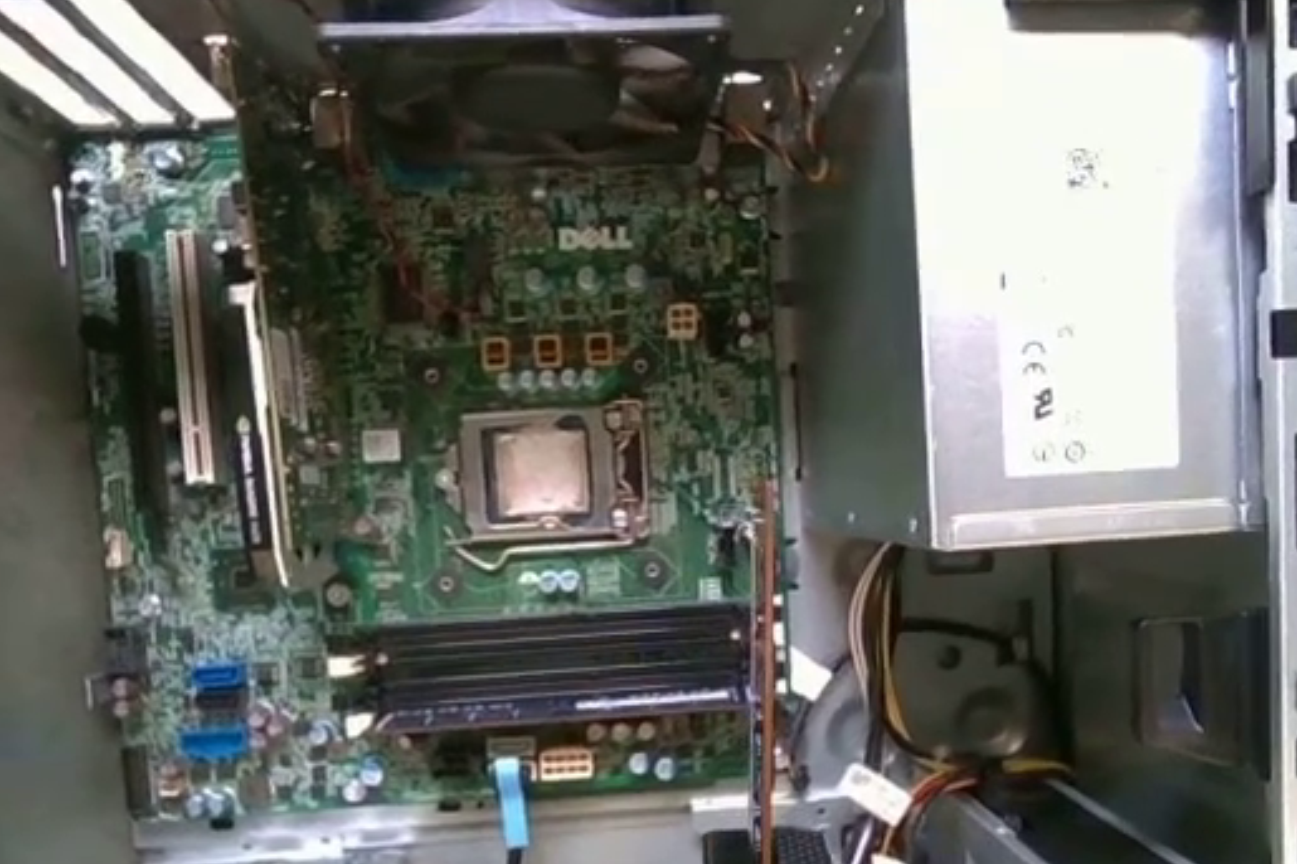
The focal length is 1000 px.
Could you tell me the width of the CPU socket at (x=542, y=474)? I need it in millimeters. I'd say 47 millimeters.
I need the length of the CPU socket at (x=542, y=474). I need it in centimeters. Somewhere around 6.8 centimeters.
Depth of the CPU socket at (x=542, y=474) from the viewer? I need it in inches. Depth: 14.1 inches.
